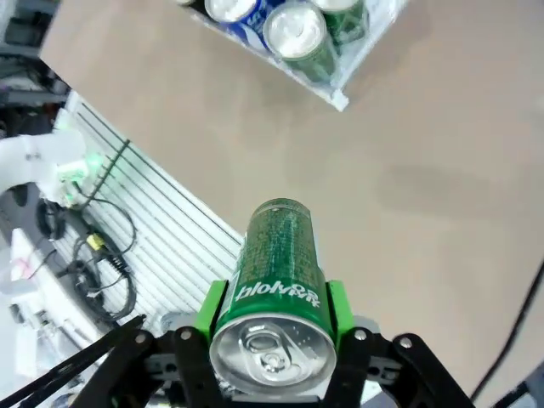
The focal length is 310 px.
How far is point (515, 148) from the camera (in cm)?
29.3
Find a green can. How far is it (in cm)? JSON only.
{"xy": [273, 344], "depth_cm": 10.3}
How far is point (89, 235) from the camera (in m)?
0.667
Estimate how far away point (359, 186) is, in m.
0.370
